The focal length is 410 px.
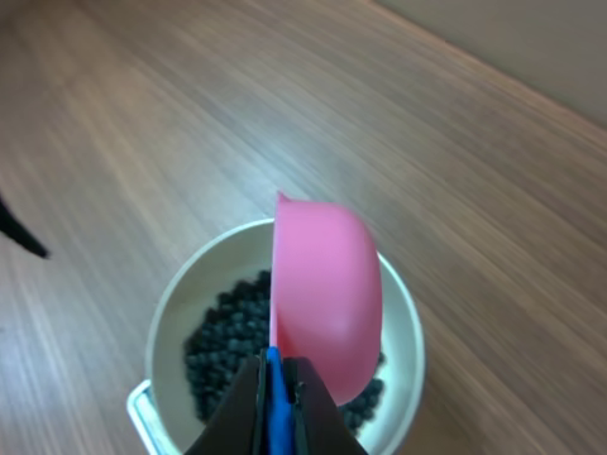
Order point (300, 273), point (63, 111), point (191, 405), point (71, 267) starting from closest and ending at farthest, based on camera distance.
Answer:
point (300, 273), point (191, 405), point (71, 267), point (63, 111)

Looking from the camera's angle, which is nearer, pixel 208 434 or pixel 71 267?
pixel 208 434

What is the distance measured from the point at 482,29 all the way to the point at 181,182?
0.347 meters

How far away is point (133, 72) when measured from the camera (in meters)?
0.540

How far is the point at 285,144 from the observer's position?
0.438m

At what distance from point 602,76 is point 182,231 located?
401mm

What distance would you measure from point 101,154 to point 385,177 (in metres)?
0.338

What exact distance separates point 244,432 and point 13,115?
2.178 ft

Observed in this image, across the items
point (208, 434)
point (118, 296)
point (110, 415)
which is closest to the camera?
point (208, 434)

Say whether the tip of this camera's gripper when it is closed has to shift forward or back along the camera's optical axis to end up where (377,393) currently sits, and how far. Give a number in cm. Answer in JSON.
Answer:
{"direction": "forward", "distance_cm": 18.1}

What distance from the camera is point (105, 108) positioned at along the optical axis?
0.520m

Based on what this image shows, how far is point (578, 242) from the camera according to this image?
340mm

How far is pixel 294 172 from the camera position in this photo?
420mm

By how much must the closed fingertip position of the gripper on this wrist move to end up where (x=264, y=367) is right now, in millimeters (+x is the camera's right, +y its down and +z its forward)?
(-2, -5, -9)

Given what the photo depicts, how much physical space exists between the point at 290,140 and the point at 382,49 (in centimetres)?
15.4

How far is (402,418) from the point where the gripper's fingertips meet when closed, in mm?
157

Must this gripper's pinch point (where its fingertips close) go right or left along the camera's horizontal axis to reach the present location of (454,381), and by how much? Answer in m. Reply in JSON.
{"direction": "right", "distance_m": 0.118}

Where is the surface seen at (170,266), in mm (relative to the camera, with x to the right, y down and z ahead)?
(-133, 38, 400)

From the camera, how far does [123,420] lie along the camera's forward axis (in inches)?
13.52

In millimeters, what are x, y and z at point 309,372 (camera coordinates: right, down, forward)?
(1, 29, 83)

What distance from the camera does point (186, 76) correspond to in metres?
0.516

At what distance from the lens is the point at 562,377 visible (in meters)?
0.302

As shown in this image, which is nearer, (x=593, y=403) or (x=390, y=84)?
(x=593, y=403)

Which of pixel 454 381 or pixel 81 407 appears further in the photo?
pixel 81 407

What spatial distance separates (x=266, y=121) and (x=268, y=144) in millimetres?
32

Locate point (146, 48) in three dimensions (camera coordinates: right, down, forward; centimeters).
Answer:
(-22.0, -25.0, 55.7)

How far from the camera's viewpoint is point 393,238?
0.371 m
